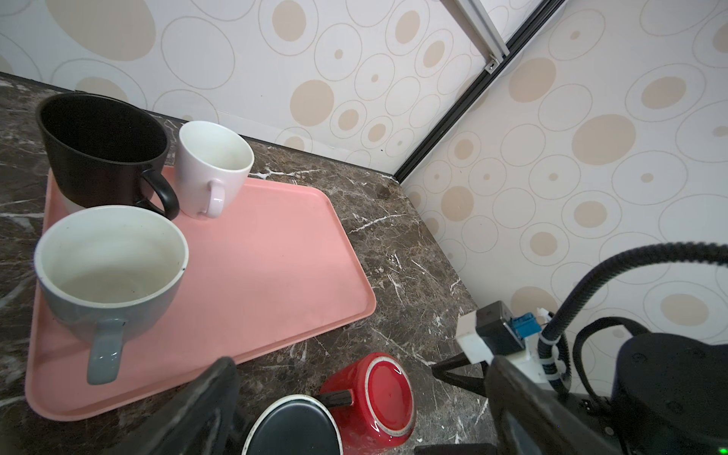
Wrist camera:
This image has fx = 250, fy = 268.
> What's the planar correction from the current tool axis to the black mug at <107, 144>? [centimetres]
It's 26.8 centimetres to the left and 4.0 centimetres up.
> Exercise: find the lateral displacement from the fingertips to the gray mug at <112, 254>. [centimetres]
It comes to 21.6 centimetres to the left.
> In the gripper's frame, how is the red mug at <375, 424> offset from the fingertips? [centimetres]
The fingertips will meet the red mug at <375, 424> after a gripper-frame move of 1.4 centimetres to the right, 17.5 centimetres down and 7.3 centimetres forward.
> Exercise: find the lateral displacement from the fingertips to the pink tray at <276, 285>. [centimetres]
It comes to 11.8 centimetres to the left.
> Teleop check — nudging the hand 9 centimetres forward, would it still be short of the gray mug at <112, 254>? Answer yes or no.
Yes
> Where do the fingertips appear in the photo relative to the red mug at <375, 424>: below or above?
In the photo, the fingertips are above the red mug at <375, 424>.
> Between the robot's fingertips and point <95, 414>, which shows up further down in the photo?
Point <95, 414> is further down in the photo.
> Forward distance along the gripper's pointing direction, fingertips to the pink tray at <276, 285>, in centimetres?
Close to 22.4 centimetres.
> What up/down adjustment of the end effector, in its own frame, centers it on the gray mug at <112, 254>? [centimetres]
The gripper's vertical error to the gray mug at <112, 254>, expressed in its own frame, is 3.2 centimetres down.
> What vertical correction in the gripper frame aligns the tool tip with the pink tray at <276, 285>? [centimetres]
Move 14.3 centimetres down.
